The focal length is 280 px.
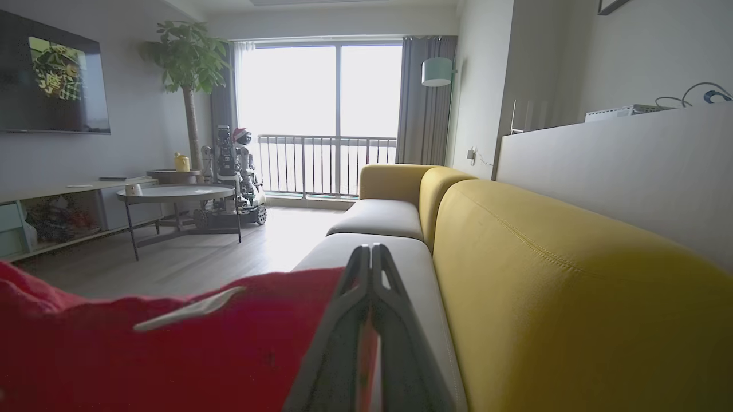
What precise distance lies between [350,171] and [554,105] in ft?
8.945

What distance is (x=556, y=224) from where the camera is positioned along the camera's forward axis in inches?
20.42

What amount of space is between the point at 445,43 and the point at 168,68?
3109mm

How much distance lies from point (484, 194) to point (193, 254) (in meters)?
2.170

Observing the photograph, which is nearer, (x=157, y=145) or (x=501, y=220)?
(x=501, y=220)

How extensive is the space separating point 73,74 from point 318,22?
248.0 centimetres

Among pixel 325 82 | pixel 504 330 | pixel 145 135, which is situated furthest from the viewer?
pixel 325 82

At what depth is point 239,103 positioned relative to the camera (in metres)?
3.813

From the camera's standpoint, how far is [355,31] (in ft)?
11.272

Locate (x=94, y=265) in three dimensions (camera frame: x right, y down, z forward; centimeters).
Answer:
(-192.6, 41.9, 197.2)

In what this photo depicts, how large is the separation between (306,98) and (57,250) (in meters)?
2.973

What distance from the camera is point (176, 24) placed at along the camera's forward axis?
119.37 inches

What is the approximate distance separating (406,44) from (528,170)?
2960mm

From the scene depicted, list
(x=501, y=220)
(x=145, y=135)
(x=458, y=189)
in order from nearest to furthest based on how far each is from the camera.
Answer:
(x=501, y=220)
(x=458, y=189)
(x=145, y=135)

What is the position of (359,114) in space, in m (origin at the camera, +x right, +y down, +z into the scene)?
(-0.086, -1.231, 3.859)

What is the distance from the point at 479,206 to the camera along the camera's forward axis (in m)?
0.842

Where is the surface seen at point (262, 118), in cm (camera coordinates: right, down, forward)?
(-142.4, -120.8, 394.6)

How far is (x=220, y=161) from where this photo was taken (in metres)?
2.786

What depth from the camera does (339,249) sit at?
129.3 centimetres

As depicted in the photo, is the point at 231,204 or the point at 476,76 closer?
the point at 476,76

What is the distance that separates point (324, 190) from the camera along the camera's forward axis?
13.399 ft

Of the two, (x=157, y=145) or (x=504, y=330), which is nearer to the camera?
(x=504, y=330)

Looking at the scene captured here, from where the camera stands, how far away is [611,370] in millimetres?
361
